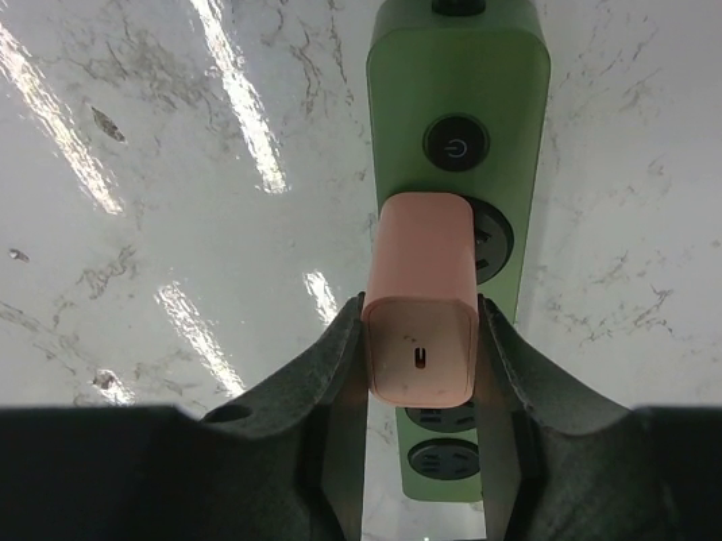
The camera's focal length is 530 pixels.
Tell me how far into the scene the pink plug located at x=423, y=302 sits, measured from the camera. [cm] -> 12.0
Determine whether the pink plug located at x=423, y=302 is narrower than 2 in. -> yes
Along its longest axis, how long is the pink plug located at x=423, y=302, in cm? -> 5.7
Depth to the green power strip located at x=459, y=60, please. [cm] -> 12.6
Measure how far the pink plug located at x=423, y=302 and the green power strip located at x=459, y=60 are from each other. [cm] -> 5.8
